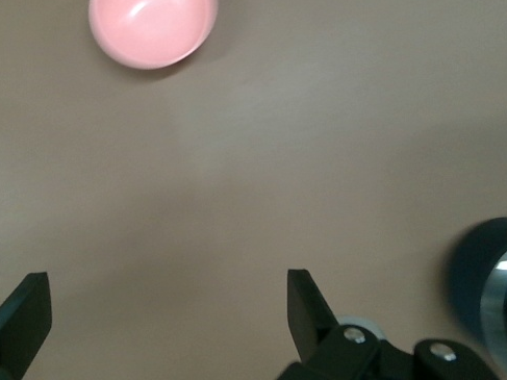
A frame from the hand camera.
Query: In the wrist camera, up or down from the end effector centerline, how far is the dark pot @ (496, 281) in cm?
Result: down: 11.6 cm
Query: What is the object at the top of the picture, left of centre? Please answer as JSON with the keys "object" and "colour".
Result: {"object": "bowl", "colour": "pink"}
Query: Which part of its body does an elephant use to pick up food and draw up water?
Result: An elephant uses its trunk to pick up food and draw up water.
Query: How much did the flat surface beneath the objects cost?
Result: The price of the surface cannot be determined from the photo.
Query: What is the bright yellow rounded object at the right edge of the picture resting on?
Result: The rounded object at the right edge is dark blue or nearly black rather than bright yellow, and it rests on a plain beige-grey surface.
